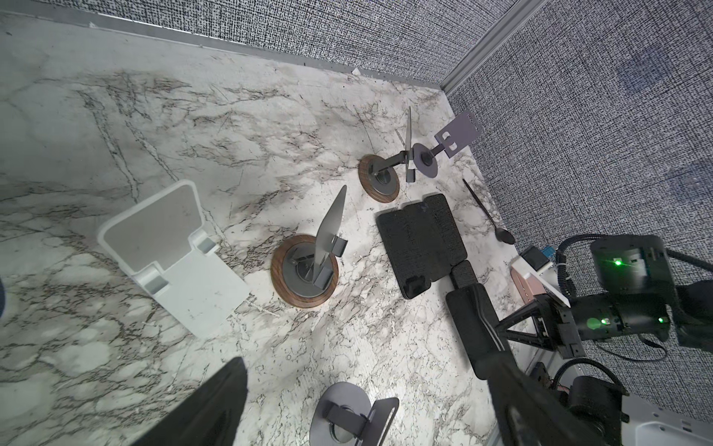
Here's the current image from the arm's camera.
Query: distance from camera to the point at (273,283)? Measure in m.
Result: About 0.311 meters
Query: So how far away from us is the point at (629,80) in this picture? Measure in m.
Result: About 0.523 meters
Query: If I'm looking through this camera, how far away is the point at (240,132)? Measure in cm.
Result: About 35.3 centimeters
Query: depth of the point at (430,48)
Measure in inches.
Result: About 25.3 inches
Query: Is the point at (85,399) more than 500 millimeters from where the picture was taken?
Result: No
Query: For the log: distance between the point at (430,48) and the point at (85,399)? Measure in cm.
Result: About 81.5 centimeters
